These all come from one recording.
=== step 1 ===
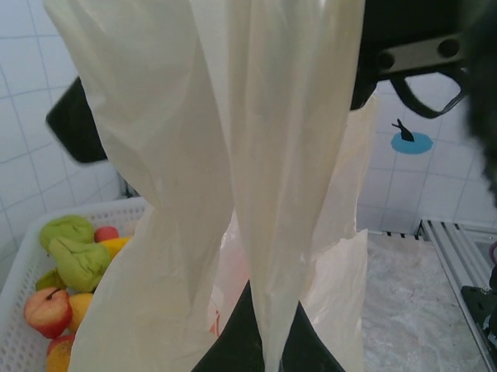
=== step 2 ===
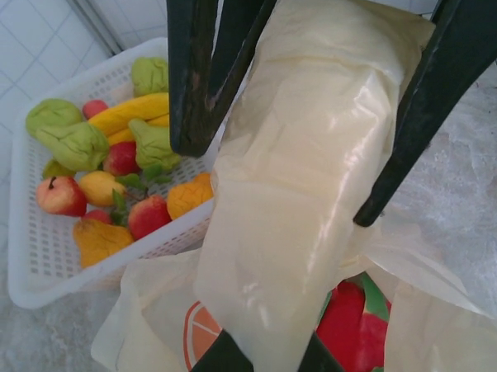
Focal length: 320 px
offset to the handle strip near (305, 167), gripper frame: right 0.3 in, up 1.7 in, back 0.4 in
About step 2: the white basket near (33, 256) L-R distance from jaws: left 10.0 in
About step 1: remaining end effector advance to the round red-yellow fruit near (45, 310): 7.3 in
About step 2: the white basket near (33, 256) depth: 13.8 in
